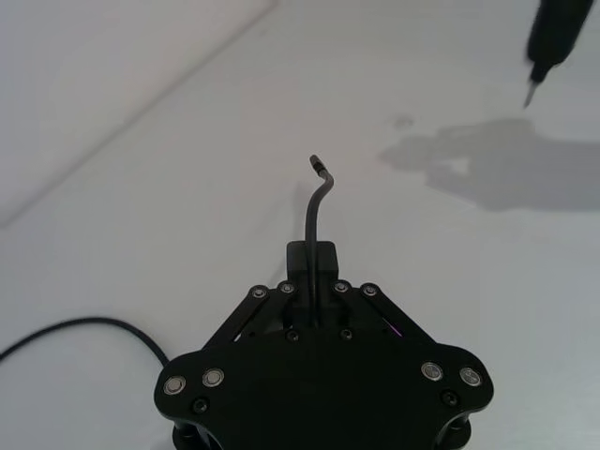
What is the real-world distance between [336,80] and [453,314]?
276 mm

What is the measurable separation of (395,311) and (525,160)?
0.204 metres

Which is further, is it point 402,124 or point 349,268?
point 402,124

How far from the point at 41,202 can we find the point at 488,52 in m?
0.478

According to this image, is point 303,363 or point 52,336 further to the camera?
point 52,336

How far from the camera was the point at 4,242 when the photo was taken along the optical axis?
356 mm

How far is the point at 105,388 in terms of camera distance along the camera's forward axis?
240 millimetres

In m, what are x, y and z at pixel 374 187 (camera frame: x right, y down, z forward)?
(0.058, -0.032, 0.288)

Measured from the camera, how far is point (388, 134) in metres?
0.321

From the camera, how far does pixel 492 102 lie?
12.39 inches

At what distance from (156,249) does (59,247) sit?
0.344ft

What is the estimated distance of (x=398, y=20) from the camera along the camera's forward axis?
1.427 feet

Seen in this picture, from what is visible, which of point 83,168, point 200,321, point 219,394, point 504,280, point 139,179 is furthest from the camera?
point 83,168

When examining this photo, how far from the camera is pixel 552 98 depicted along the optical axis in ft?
0.988

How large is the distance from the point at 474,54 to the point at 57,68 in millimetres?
411

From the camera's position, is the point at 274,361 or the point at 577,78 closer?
the point at 274,361

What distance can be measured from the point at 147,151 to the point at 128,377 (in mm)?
241

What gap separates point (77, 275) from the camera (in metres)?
0.308

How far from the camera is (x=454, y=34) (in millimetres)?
391

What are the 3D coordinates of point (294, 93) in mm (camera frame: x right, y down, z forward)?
(-6, -145, 393)

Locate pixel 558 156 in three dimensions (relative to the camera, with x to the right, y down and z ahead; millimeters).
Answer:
(187, -53, 266)

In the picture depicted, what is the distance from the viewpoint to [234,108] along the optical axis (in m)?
0.402

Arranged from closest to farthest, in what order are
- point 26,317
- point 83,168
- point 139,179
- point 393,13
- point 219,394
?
point 219,394, point 26,317, point 139,179, point 83,168, point 393,13
